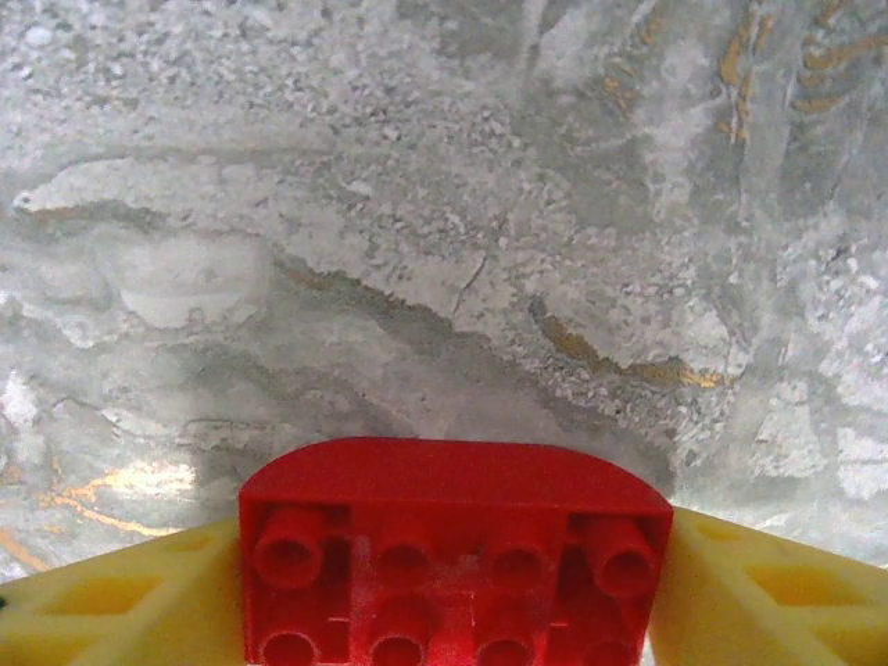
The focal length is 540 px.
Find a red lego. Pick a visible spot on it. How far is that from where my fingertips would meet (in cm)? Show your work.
Where the fingertips would meet: pixel (452, 538), depth ≈ 9.3 cm
Red lego: pixel (396, 551), depth ≈ 7.3 cm
Forward = object depth − fingertip depth = 7.3 − 9.3 = -2.0 cm
Right of the fingertips ≈ -0.8 cm
Down from the fingertips ≈ -0.6 cm
Total distance = √(forward² + right² + down²) = √((-2.0)² + (-0.8)² + (-0.6)²) = 2.2 cm
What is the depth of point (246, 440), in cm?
9.4
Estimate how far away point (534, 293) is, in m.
0.089
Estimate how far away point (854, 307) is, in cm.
9.2
